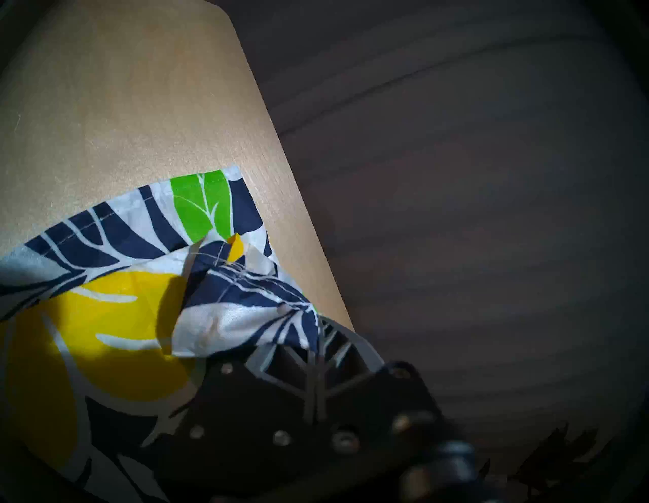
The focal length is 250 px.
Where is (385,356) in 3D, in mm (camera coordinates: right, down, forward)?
(283, 457, 1027)

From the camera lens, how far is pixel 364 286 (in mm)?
926

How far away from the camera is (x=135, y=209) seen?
126 mm

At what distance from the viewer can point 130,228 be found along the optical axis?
0.120 meters

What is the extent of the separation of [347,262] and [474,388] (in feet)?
2.545

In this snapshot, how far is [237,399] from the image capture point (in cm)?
6.3

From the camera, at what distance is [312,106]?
71.4 centimetres

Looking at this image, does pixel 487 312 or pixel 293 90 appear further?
pixel 487 312

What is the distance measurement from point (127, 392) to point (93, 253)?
66 mm

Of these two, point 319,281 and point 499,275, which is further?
point 499,275

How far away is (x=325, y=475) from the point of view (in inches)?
1.70

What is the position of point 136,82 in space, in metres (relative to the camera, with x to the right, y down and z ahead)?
(-0.124, -0.113, 0.138)

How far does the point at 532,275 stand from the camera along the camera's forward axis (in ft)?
2.274

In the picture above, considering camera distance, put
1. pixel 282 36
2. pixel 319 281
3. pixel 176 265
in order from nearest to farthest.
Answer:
1. pixel 176 265
2. pixel 319 281
3. pixel 282 36

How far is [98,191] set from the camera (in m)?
0.114

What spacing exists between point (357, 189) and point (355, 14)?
49.2cm

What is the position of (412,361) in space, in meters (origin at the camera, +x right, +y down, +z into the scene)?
(0.386, 0.463, 0.982)

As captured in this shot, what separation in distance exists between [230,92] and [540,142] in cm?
77.2

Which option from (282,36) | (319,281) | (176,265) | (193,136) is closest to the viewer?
(176,265)

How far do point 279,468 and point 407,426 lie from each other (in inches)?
1.22

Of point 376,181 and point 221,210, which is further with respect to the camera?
point 376,181

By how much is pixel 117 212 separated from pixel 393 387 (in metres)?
0.149

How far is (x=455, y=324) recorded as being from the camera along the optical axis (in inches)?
33.44
